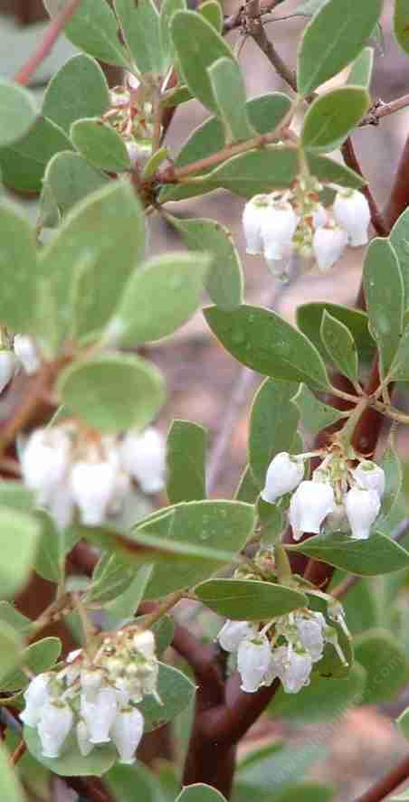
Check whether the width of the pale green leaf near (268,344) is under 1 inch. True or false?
True.
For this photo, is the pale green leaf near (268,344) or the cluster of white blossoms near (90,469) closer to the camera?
The cluster of white blossoms.
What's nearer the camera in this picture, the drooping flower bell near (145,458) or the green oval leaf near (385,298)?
The drooping flower bell.
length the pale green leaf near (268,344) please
Approximately 1 inch.
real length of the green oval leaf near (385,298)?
Approximately 1 inch.
